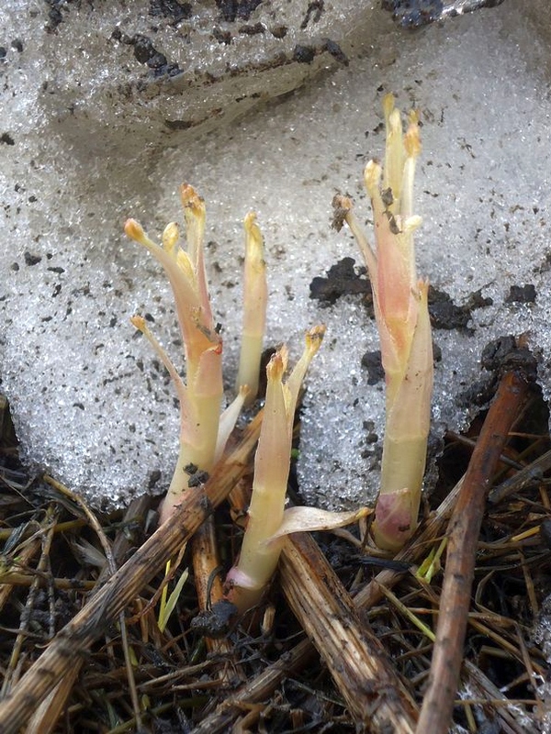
the emerging sprout @ 397,326 width, estimated: 14 mm
the emerging sprout @ 397,326 tip-to-tip length: 118 mm
